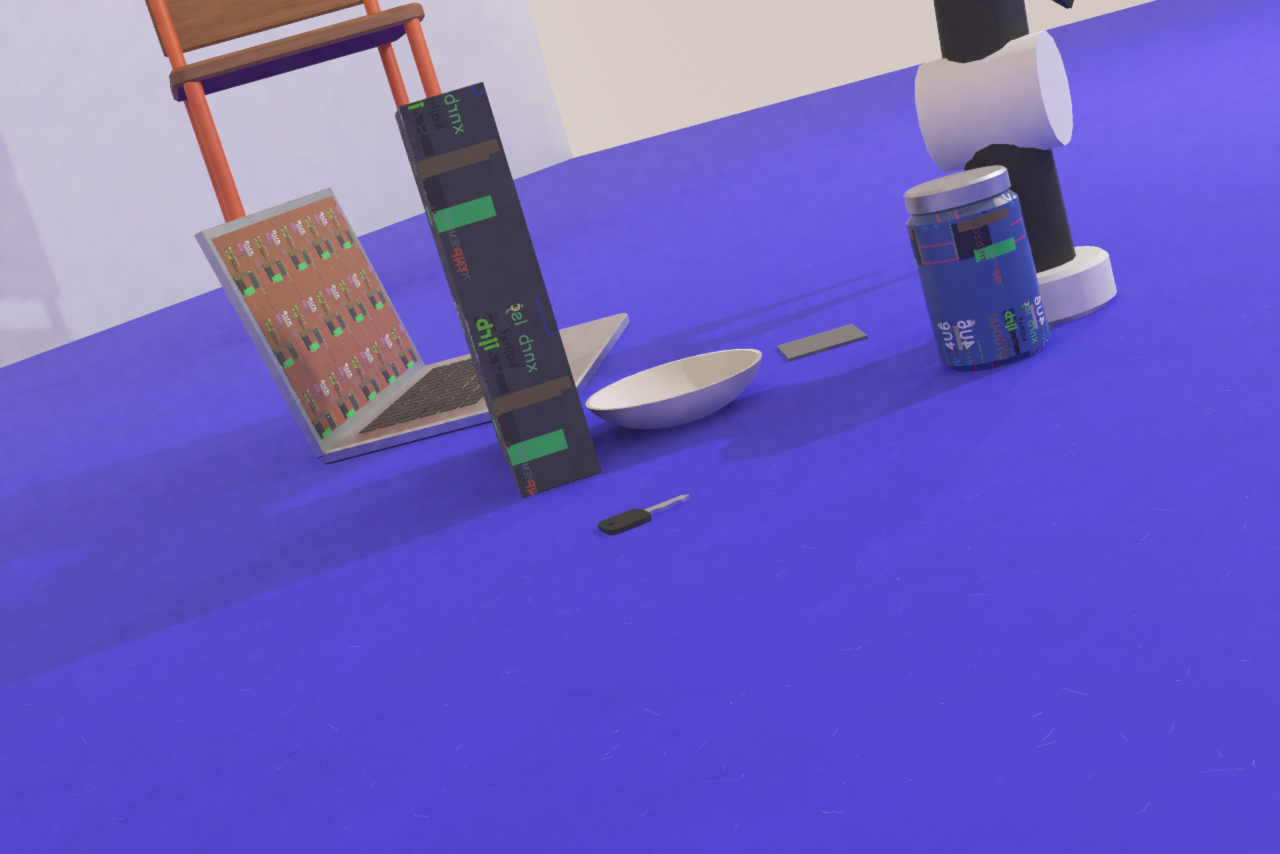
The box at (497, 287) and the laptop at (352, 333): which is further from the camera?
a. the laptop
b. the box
a
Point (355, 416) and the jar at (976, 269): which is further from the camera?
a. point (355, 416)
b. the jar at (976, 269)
a
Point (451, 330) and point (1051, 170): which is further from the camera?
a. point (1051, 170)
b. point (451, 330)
b
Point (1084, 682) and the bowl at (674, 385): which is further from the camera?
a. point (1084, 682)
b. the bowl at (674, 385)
b
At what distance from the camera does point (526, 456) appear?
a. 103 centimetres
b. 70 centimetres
a
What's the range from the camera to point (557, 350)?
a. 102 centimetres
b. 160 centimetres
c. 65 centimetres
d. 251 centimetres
a
